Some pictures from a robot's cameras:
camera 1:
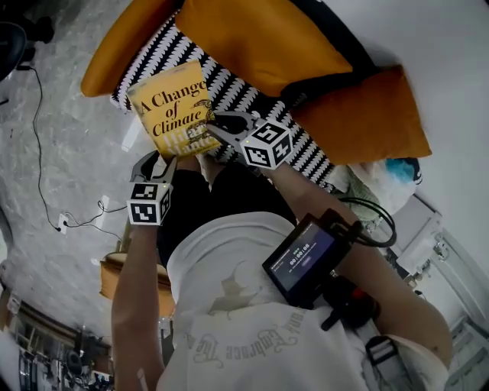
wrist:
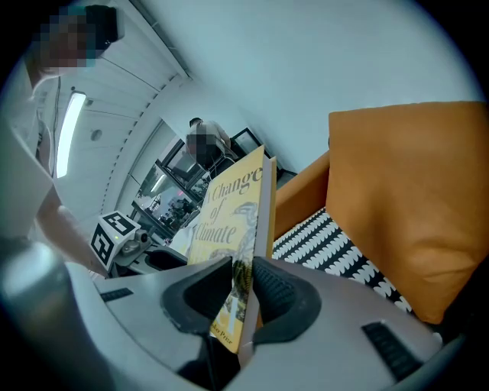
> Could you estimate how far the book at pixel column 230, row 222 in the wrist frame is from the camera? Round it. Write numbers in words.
thirteen centimetres
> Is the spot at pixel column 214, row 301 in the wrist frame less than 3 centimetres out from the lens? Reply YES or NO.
NO
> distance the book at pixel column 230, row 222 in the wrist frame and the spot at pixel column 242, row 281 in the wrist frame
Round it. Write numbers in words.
six centimetres
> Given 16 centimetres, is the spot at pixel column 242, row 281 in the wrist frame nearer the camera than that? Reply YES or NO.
YES
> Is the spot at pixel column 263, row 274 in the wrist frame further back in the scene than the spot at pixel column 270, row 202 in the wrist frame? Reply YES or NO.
NO
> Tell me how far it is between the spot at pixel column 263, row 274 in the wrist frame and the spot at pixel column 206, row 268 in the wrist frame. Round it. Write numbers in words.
five centimetres
